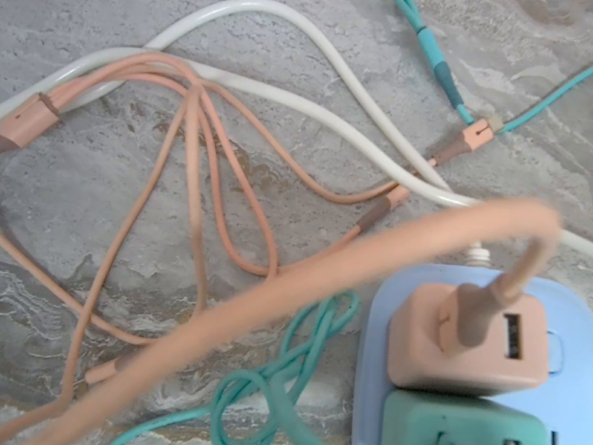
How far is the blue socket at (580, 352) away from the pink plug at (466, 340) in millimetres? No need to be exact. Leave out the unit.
91
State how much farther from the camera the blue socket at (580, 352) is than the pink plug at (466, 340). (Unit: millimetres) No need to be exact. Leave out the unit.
51
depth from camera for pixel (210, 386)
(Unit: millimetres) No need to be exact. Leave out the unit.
180
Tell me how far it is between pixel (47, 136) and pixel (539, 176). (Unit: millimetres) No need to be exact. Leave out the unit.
247
